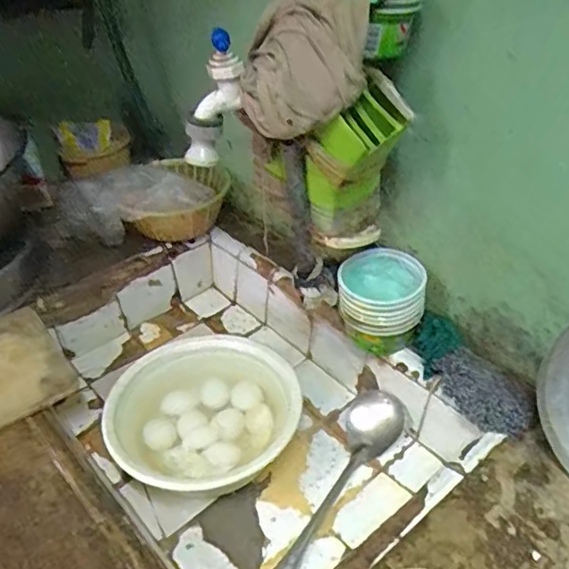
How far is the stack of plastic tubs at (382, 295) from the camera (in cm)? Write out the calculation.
Edges: (380, 247), (381, 356)
Physical size ~ 15.1 cm
Apparent size = sqrt((381 - 380)**2 + (356 - 247)**2) = 109 px
Focal length ~ 580 px
Depth = focal length * physical size / apparent size = 580 * 15.1 / 109 = 80.3 cm
